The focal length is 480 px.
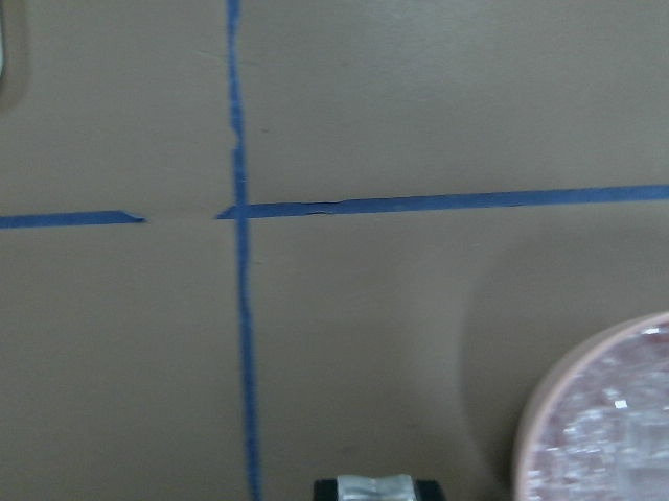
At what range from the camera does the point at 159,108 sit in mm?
372

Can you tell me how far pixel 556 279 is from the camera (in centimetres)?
32.8

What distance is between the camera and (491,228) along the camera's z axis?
335 mm

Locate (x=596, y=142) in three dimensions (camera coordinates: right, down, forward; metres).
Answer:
(0.175, -0.072, 0.325)

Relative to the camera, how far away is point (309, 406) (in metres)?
0.353

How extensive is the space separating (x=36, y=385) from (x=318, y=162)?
289mm

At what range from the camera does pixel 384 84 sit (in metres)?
0.346

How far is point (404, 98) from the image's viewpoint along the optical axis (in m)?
0.344

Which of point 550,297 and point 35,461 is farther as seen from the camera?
point 35,461

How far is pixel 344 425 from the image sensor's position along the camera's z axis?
1.147ft

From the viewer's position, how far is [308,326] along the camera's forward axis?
0.354 meters

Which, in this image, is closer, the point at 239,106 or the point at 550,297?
the point at 550,297

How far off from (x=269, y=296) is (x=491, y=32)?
0.245 m

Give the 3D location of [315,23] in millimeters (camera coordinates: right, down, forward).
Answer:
(-15, -165, 354)

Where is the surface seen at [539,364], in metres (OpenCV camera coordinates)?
(0.139, 0.079, 0.329)

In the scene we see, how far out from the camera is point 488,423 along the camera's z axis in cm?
33.4

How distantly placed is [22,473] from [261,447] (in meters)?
0.205

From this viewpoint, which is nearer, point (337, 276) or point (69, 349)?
point (337, 276)

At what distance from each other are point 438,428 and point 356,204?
169mm

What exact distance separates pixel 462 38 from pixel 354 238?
159 millimetres
